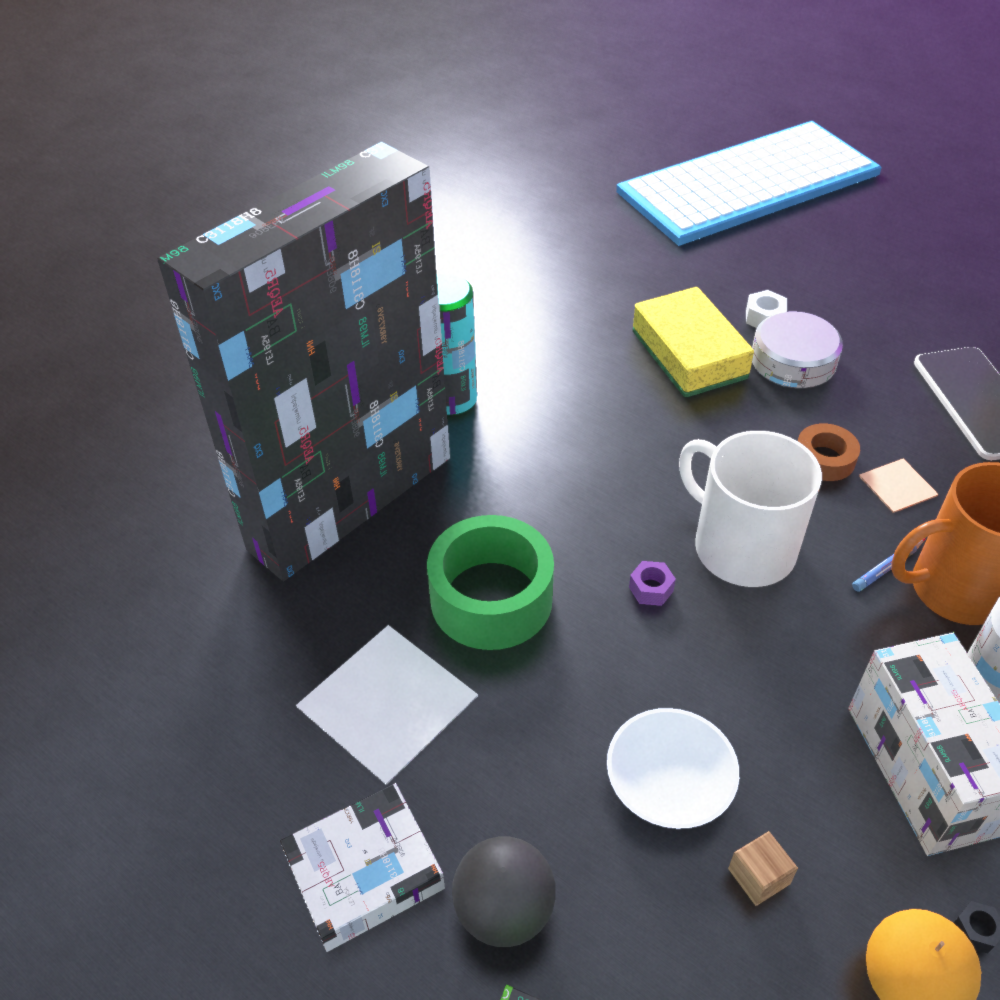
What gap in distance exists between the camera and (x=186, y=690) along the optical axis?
81.7cm

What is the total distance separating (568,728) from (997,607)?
0.321 m

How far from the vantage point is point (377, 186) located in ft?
2.423

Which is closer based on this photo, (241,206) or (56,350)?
(56,350)

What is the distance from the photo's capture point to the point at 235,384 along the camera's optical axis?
725 mm

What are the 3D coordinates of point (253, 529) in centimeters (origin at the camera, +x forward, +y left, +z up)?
(86.3, 20.3, -2.4)

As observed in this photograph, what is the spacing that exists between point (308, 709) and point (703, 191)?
0.791 meters

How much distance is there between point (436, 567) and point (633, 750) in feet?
0.681

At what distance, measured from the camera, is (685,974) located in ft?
2.202

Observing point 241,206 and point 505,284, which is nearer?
point 505,284

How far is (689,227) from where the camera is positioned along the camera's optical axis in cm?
120.2

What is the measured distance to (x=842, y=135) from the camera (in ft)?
4.465

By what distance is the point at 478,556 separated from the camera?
0.888 meters

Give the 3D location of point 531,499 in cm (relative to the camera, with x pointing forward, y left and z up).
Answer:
(94.5, -2.8, 0.0)

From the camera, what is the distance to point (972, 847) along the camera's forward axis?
28.52 inches

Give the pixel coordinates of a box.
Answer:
(362,866)

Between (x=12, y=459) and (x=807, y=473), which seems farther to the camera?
(x=12, y=459)

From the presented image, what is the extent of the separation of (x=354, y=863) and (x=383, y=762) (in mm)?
91
